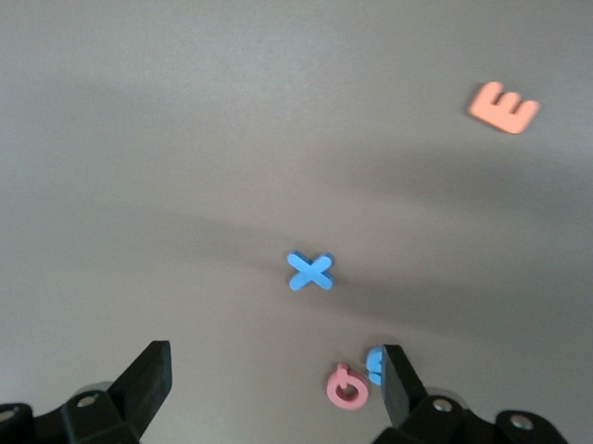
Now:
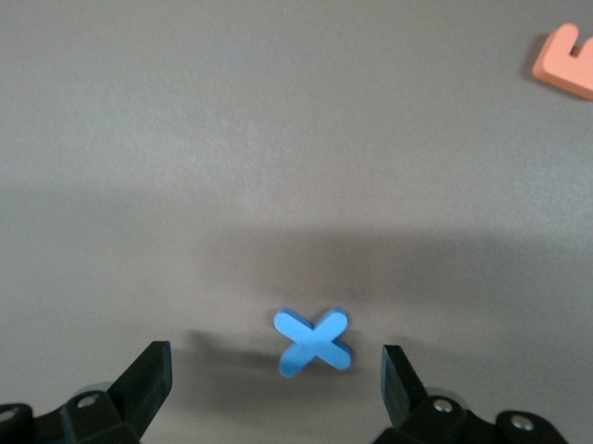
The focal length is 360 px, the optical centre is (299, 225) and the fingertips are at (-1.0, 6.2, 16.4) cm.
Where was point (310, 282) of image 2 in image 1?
[311, 236]
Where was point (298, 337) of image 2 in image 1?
[301, 268]
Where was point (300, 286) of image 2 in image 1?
[304, 238]
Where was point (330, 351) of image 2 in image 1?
[320, 278]
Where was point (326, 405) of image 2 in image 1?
[317, 308]
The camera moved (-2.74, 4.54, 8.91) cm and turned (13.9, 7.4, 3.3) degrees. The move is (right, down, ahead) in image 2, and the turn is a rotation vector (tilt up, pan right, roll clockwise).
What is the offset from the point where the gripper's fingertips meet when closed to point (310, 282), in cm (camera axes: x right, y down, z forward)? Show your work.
Match in image 1: (311, 236)
Lens distortion: small
Corrected for the turn = (311, 236) rotated by (-13.9, -7.4, -3.3) degrees = (267, 327)
Parallax in y = 327 - 282 = 45 px
Pixels from centre = 327 - 225 = 102 px
Depth = (focal length * move down - pixels from centre * move ahead) / parallax = (360 * 4.54 - 102 * 8.91) / 45 = (1634.4 - 908.82) / 45 = 725.58 / 45 = 16.1 cm
Right of the camera = (x - centre x) * depth / focal length = (310 - 299) * 16.1 / 360 = 0.5 cm
Down from the camera = (y - centre y) * depth / focal length = (282 - 225) * 16.1 / 360 = 2.5 cm
Offset = (right, down, depth) - fingertips = (0.5, 2.5, 16.1) - (-1.0, 6.2, 16.4) = (1.5, -3.7, -0.3) cm
Would closing now pinch that exact spot? no
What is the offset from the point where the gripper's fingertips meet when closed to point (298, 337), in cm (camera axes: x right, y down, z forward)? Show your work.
Match in image 1: (301, 268)
Lens distortion: small
Corrected for the turn = (301, 268) rotated by (-13.9, -7.4, -3.3) degrees = (258, 363)
Parallax in x = 258 - 298 = -40 px
Pixels from centre = 258 - 299 = -41 px
Depth = (focal length * move right - pixels from centre * move ahead) / parallax = (360 * (-2.74) - (-41) * 8.91) / (-40) = (-986.4 - (-365.31)) / (-40) = -621.09 / (-40) = 15.5 cm
Right of the camera = (x - centre x) * depth / focal length = (298 - 299) * 15.5 / 360 = 0.0 cm
Down from the camera = (y - centre y) * depth / focal length = (337 - 225) * 15.5 / 360 = 4.8 cm
Offset = (right, down, depth) - fingertips = (0.0, 4.8, 15.5) - (-1.0, 6.2, 16.4) = (1.0, -1.4, -0.9) cm
Would closing now pinch that exact spot? maybe
